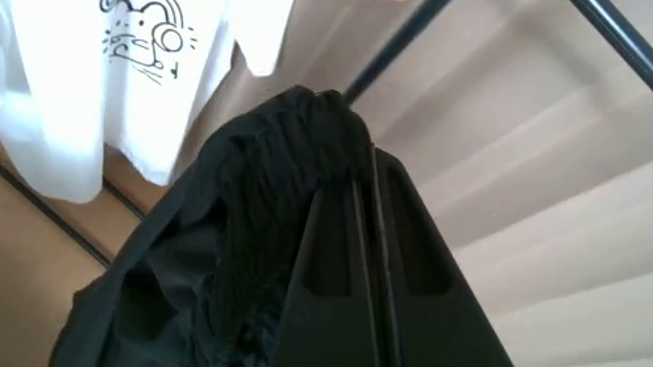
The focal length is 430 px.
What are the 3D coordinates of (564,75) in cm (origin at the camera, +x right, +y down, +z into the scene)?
(31.9, -14.5, 56.9)

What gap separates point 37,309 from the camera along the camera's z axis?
1058mm

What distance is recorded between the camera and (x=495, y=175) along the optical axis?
2.422 feet

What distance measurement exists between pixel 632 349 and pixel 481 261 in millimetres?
324

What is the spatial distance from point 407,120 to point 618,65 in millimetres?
347

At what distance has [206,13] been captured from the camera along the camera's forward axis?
0.62m

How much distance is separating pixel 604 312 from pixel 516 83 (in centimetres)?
48.5

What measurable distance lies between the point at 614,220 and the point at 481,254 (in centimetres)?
24.9

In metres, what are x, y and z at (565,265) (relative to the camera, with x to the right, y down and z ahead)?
(0.429, 0.147, 0.765)

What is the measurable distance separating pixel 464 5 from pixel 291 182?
59.2 cm

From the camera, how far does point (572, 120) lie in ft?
1.99

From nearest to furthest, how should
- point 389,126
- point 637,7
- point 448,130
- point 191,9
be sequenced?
point 637,7 → point 191,9 → point 448,130 → point 389,126

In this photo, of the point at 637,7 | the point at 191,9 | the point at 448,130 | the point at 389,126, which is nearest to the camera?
the point at 637,7

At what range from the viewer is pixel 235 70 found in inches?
34.00

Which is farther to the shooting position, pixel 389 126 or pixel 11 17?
pixel 389 126

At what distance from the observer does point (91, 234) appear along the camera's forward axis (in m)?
1.20

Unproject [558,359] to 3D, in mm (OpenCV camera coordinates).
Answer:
(513, 390, 940)

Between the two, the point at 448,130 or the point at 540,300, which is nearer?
the point at 448,130

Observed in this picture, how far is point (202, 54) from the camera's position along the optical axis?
2.260 ft

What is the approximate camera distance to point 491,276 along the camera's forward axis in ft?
2.89

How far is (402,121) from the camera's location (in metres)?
0.82

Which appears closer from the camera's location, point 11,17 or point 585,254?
point 11,17

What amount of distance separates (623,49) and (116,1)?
577 mm
